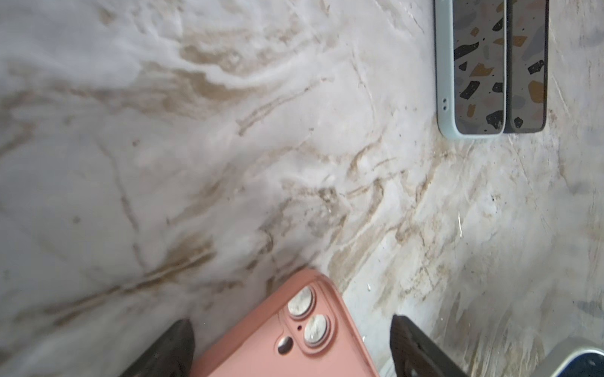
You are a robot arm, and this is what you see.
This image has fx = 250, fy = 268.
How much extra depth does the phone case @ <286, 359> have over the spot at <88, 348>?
3.7 cm
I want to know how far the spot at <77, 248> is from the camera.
7.8 cm
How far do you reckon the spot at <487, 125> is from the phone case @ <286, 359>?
19.9 cm
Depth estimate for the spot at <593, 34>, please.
35.2 cm
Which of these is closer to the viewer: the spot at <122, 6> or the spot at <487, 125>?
The spot at <122, 6>
